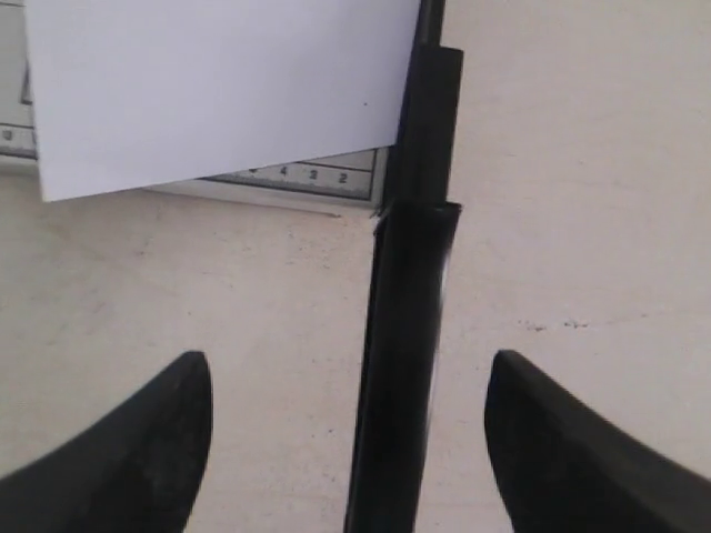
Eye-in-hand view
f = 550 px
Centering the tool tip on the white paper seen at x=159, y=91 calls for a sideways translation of 6.4 centimetres to the left.
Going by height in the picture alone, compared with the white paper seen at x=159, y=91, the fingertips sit lower.
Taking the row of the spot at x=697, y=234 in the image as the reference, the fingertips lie below it.
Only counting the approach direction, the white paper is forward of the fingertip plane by 9.2 centimetres.
